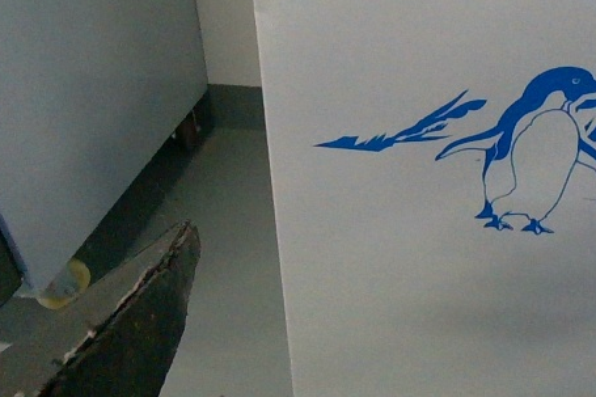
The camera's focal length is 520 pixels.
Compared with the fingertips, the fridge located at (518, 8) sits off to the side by 8.3cm to the right.
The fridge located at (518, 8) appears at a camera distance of 29.9cm.
